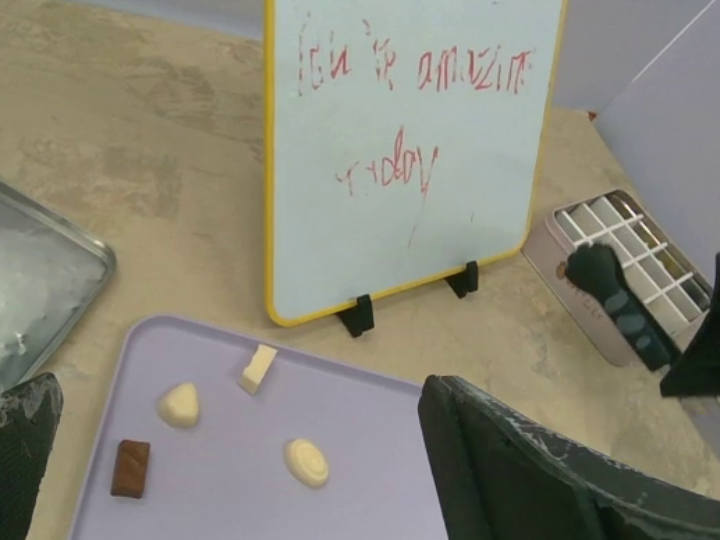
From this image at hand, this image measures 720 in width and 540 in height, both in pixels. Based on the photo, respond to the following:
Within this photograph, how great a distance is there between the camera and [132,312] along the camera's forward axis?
451 mm

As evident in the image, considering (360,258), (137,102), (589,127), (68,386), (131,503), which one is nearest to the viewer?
(131,503)

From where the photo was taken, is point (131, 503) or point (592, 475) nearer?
point (592, 475)

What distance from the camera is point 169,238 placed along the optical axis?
507mm

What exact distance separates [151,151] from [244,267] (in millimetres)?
150

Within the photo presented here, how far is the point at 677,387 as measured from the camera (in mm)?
480

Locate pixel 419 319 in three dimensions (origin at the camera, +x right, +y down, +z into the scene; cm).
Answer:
(5.6, 4.8, 59.2)

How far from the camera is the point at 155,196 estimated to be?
20.69 inches

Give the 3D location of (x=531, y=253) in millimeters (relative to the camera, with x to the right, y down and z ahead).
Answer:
(196, -18, 725)

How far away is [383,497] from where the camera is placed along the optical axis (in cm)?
46.1

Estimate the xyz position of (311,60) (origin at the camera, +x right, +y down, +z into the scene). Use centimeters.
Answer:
(-3.5, -14.7, 42.4)

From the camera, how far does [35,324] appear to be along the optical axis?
407 millimetres

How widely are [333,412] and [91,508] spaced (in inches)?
7.78

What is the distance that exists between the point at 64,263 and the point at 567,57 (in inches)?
31.66

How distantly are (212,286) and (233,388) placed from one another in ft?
0.316

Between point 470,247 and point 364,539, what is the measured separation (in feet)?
1.012

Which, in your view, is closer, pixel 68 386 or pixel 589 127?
pixel 68 386

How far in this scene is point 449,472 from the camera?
13.5 centimetres

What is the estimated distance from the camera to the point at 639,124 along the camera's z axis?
3.346 ft

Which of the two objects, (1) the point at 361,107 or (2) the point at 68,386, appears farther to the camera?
(1) the point at 361,107

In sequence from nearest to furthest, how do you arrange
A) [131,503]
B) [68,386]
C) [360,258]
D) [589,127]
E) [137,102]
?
[131,503]
[68,386]
[360,258]
[137,102]
[589,127]

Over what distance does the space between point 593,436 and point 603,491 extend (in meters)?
0.580

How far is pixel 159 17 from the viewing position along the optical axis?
2.234 feet
